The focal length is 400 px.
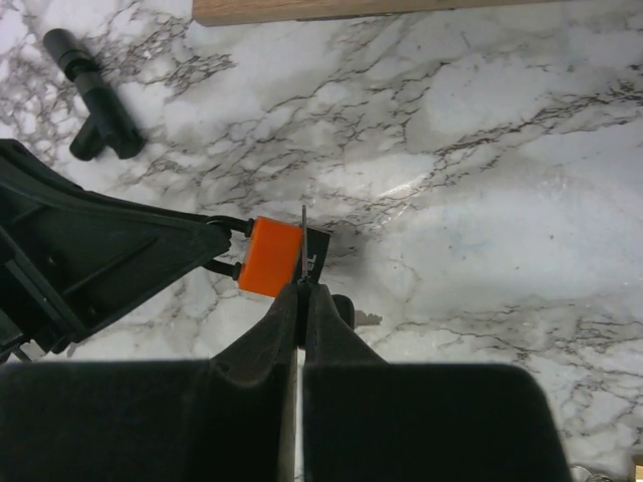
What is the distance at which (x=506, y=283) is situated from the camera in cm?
22.0

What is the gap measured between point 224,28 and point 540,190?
24.3cm

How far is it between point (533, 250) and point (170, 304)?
273mm

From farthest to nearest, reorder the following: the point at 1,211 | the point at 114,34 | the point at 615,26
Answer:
the point at 114,34 > the point at 615,26 > the point at 1,211

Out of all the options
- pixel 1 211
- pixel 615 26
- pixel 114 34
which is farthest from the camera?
pixel 114 34

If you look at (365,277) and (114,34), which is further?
(114,34)

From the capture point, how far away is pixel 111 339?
363mm

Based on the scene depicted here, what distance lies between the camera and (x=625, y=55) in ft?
0.627

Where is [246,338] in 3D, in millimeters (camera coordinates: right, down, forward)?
(-19, 23, 94)

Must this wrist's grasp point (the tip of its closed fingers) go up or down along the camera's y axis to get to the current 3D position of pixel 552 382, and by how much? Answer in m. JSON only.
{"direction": "down", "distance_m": 0.056}

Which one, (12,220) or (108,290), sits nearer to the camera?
(12,220)

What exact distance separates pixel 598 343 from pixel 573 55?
5.89 inches

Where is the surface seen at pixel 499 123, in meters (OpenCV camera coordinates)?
(0.097, -0.066, 0.217)

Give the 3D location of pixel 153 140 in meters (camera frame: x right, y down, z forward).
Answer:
(-0.142, -0.085, 0.325)

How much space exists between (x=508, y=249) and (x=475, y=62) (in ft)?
0.349

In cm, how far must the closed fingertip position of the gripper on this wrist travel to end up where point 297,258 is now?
6.9

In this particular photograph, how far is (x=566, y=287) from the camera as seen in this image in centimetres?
20.8

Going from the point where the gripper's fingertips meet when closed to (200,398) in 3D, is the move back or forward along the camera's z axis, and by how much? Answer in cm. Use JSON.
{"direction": "back", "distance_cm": 11.4}

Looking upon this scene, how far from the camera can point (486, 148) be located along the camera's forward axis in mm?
220

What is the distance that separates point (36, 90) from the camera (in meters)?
0.387

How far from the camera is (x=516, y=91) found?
8.34 inches

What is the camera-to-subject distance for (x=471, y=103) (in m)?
0.222

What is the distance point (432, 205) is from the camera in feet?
0.769

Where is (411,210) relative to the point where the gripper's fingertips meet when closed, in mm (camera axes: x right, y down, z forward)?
(59, -40, 91)

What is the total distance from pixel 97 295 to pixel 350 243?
0.480 feet

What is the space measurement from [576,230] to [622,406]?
0.093 meters
